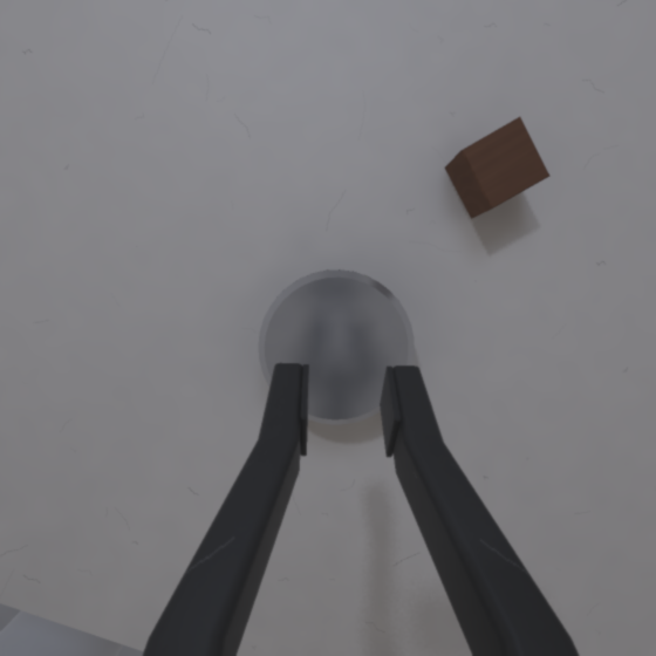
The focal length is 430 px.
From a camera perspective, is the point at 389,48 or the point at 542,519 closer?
the point at 389,48

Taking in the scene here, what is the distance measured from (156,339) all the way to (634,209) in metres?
0.298

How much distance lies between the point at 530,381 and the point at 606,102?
0.552ft

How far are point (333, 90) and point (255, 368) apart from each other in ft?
0.559

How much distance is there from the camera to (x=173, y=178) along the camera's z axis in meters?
0.256

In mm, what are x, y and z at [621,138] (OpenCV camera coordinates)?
(171, -110, 251)

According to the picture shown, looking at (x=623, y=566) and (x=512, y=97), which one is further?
(x=623, y=566)

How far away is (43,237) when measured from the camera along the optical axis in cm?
26.0

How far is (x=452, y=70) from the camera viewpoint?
0.814 ft

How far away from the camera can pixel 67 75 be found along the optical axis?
0.251 meters

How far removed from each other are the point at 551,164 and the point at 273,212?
166 millimetres

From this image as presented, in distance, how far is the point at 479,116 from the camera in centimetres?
25.1

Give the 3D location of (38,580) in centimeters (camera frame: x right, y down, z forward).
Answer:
(-19.0, 16.6, 28.2)

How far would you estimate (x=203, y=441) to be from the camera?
0.272 metres

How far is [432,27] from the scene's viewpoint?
0.807 ft

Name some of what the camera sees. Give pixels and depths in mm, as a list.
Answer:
- block (496,168): 220 mm
- can (337,341): 229 mm

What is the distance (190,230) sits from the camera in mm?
259
